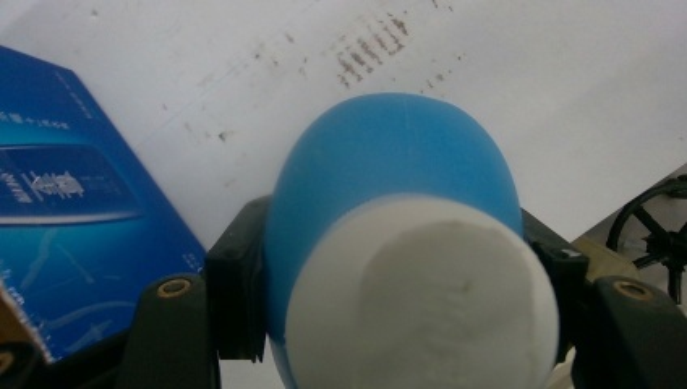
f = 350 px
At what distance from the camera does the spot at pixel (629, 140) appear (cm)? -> 29.9
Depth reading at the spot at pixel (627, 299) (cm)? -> 6.4
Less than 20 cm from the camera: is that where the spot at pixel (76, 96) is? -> no
